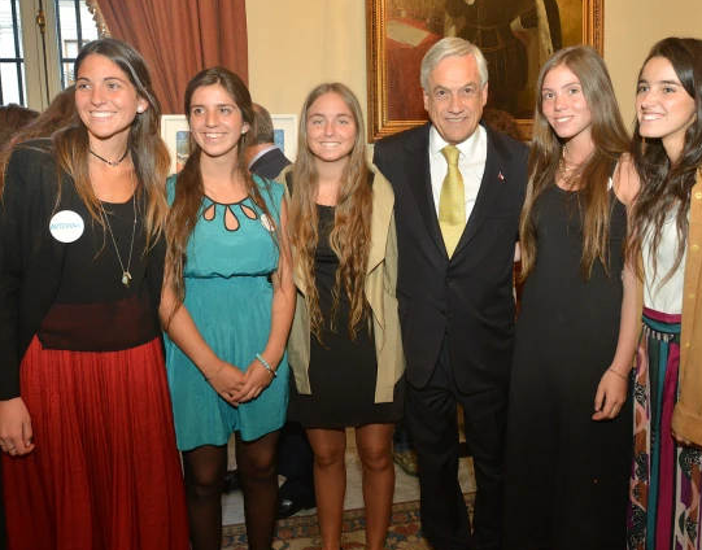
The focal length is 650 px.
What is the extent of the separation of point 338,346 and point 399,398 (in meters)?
0.29

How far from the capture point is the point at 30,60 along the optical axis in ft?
15.3

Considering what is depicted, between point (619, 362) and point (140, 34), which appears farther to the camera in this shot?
point (140, 34)

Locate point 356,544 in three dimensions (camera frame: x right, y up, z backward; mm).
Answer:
(23, -1197, -2875)

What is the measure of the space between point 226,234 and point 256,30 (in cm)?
288

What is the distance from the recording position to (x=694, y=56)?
1.74m

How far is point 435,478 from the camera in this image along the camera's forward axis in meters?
2.37

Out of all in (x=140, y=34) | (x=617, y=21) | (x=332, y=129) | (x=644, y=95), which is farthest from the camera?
(x=617, y=21)

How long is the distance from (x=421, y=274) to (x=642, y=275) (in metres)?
0.71

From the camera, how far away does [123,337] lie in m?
1.93

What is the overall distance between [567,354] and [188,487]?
4.40 ft

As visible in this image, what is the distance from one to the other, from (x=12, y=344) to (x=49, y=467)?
0.38 meters

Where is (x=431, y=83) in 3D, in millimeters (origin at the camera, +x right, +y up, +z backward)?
(283, 673, -2287)

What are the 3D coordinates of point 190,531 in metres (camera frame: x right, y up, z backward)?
(-0.55, -0.88, -2.24)

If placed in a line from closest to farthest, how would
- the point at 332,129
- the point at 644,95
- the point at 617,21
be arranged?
the point at 644,95 → the point at 332,129 → the point at 617,21

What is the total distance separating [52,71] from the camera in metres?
4.72

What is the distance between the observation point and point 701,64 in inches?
68.2

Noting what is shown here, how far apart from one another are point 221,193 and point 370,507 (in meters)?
1.30

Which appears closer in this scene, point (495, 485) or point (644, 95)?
point (644, 95)

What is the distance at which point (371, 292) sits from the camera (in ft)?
7.24

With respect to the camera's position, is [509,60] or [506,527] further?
[509,60]

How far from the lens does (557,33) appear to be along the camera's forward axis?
4970mm

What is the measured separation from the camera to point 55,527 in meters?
1.94
